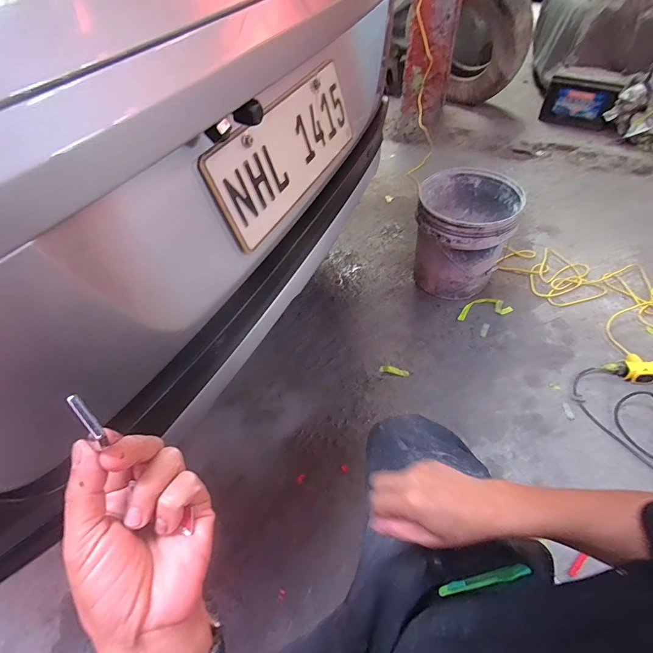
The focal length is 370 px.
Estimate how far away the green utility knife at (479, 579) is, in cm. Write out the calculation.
Edge pixels: (437, 592), (531, 569)
Real size parallel to the image plane ≈ 12.9 cm
Apparent size = √((531 - 437)² + (592 - 569)²) = 97 px
Distance from the camera = focal length · real size / apparent size = 370 · 12.9 / 97 = 49.2 cm
